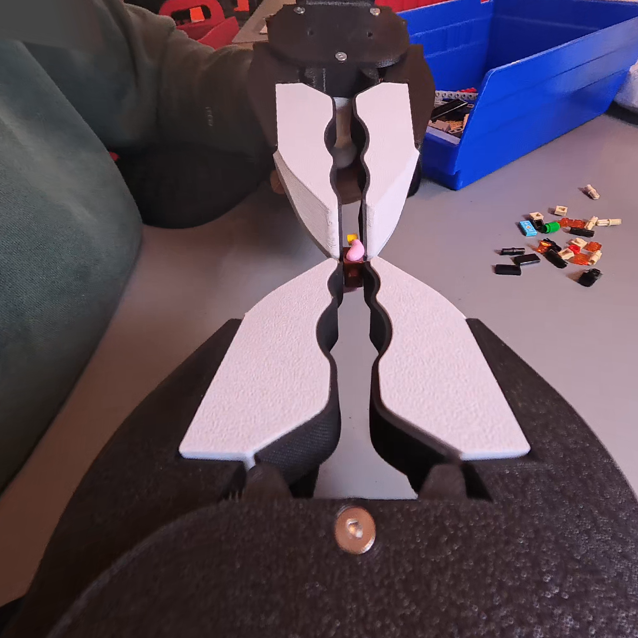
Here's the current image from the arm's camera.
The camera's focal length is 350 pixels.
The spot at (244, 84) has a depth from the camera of 320 mm.
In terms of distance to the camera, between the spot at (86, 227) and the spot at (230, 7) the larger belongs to the spot at (230, 7).
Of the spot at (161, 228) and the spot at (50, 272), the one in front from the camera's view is the spot at (50, 272).
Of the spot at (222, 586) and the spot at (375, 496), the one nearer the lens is the spot at (222, 586).
